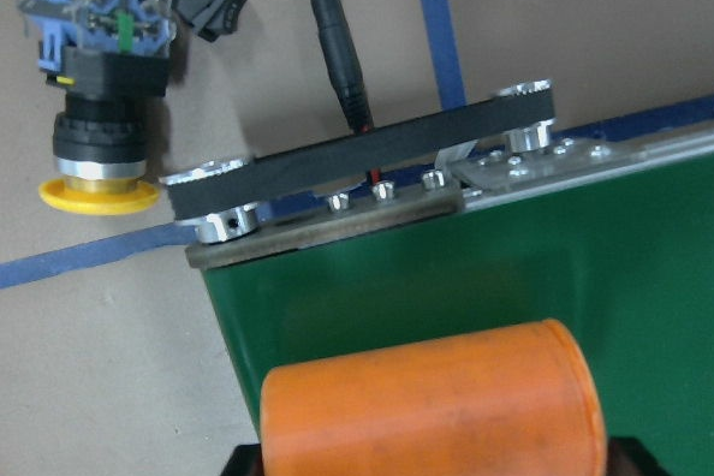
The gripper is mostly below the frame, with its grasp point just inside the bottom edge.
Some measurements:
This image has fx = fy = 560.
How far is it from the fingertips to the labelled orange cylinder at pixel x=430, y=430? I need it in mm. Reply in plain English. Straight-line range from the fingertips to the labelled orange cylinder at pixel x=430, y=430: 27 mm.
